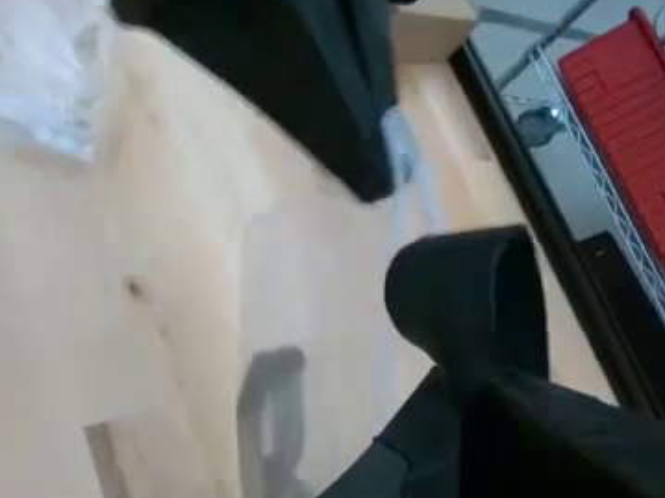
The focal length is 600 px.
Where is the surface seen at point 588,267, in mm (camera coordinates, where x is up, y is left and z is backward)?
(-15, -209, -469)

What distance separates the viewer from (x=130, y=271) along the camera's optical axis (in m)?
0.306

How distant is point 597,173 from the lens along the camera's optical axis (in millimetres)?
1322

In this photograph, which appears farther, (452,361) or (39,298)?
(39,298)

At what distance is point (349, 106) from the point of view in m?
0.141

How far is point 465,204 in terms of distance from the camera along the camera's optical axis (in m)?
0.459

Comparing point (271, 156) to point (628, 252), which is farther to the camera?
point (628, 252)

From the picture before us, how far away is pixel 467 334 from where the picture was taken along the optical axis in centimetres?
10.4

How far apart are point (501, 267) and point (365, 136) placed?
51 millimetres

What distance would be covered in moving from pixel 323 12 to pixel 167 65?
0.871 ft

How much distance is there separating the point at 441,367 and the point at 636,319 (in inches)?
30.35

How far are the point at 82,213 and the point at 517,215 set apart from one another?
326 mm

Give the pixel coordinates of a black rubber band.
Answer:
(467, 298)

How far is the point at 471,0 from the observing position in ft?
1.663

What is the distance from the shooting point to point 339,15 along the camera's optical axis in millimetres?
144

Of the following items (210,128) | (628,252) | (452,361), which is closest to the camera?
(452,361)

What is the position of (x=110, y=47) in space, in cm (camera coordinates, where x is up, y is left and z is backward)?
(11.5, 12.5, -36.4)

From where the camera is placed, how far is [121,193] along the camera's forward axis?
0.324m
